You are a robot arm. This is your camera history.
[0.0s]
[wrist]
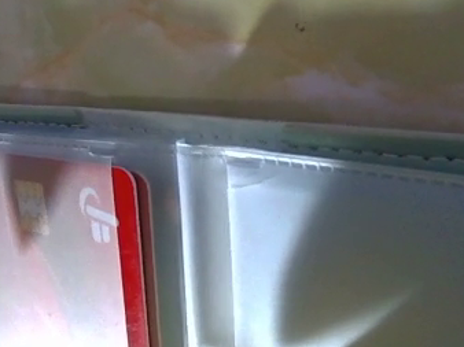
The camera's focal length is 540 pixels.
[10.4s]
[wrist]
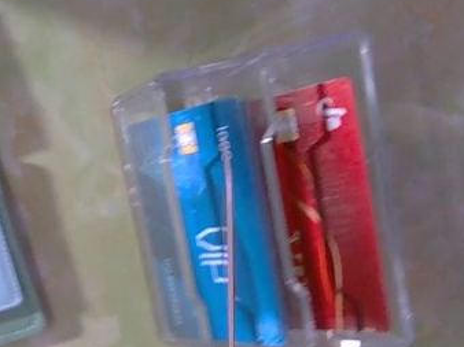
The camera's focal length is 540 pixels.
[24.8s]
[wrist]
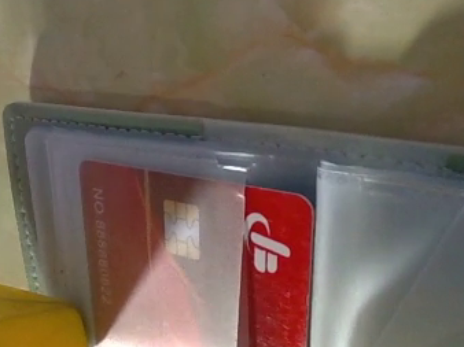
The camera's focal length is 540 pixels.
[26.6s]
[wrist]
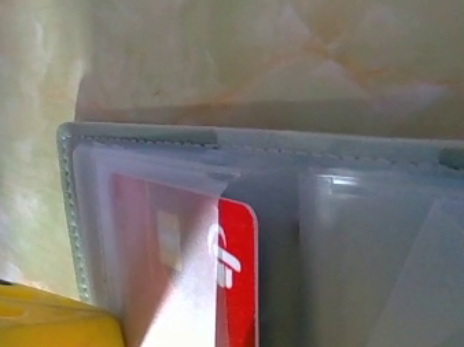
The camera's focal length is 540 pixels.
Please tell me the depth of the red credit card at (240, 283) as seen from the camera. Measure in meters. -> 0.089 m
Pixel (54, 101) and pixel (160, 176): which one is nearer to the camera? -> pixel (160, 176)
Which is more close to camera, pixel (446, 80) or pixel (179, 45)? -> pixel (446, 80)
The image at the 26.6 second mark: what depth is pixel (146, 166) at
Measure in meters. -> 0.118 m
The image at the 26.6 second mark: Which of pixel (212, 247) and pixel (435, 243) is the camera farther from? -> pixel (212, 247)
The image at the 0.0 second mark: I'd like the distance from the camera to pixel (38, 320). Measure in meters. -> 0.120 m
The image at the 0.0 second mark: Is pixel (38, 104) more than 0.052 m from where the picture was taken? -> yes
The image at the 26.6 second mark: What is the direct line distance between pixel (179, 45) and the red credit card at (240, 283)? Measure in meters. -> 0.051 m
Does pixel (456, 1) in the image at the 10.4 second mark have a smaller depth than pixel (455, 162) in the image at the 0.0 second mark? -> no
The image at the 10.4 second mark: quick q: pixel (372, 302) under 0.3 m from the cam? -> yes
